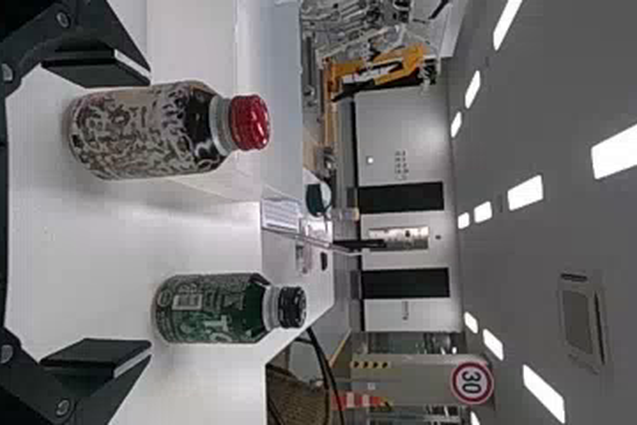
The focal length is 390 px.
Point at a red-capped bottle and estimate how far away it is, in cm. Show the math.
Position in the image: (147, 130)
Opposite edges: (68, 140), (267, 118)
Apparent size = sqrt((267 - 68)^2 + (140 - 118)^2) = 200 px
Physical size: about 12.9 cm
Depth = focal length * physical size / apparent size = 390 * 12.9 / 200 = 25.2 cm
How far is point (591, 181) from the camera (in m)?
2.944
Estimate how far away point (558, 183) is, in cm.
353.0
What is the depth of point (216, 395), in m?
0.438
